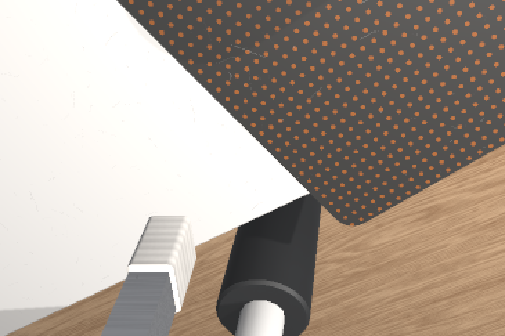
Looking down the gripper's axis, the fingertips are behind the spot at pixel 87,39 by 30.1 cm.
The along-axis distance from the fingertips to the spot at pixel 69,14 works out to 30.0 cm.
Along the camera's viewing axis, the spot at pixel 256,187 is 48.9 cm out.
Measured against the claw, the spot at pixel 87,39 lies left.
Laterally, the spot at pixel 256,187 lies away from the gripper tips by 8.6 cm left.
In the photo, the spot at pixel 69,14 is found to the left of the gripper.
